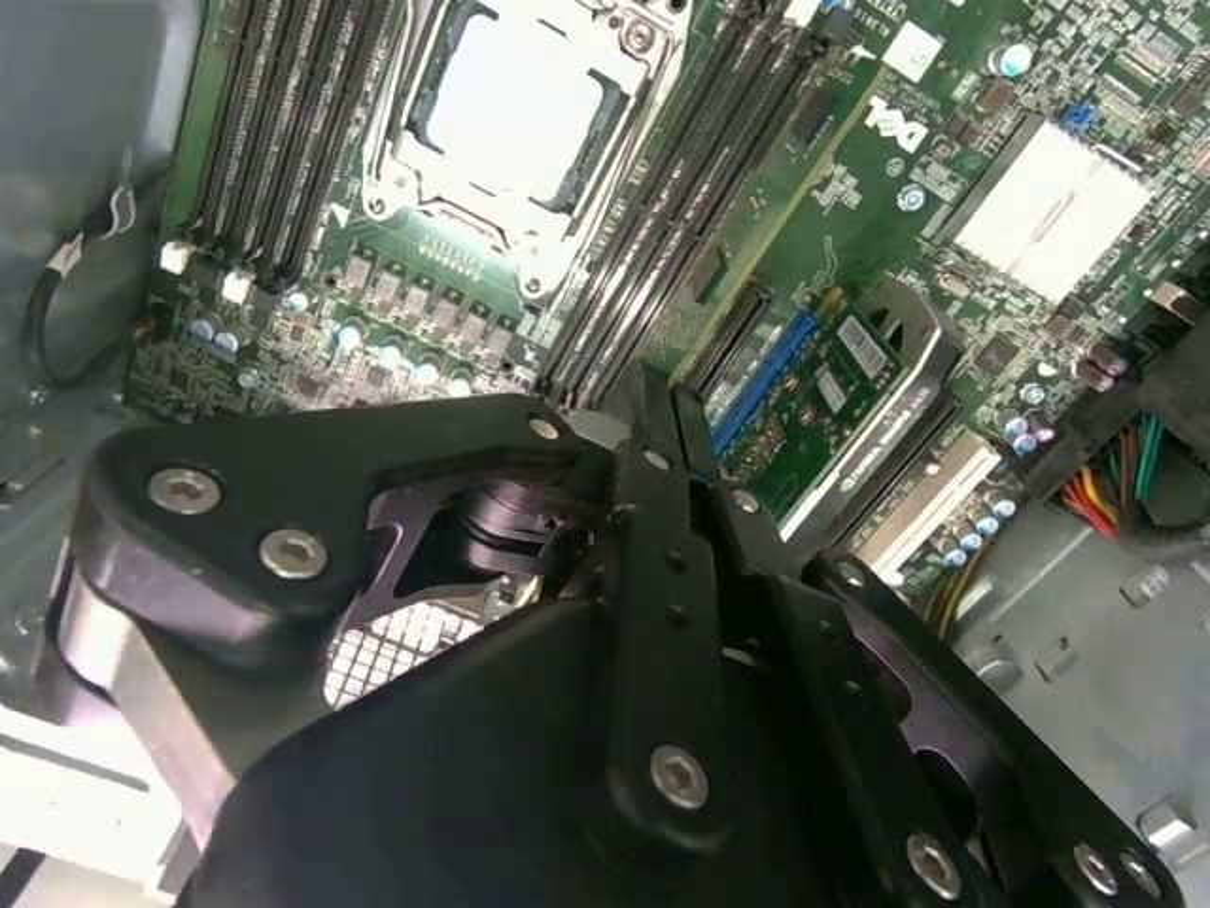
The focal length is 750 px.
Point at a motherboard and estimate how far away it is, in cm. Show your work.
Pixel: (900, 226)
Edges: (148, 296), (1182, 296)
Size in pixels = 1182 - 148 = 1034 px
Actual size ≈ 34.9 cm
Depth = focal length · actual size / size in pixels = 750 · 34.9 / 1034 = 25.3 cm
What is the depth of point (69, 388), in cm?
23.3
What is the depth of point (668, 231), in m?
0.241
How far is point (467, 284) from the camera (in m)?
0.254
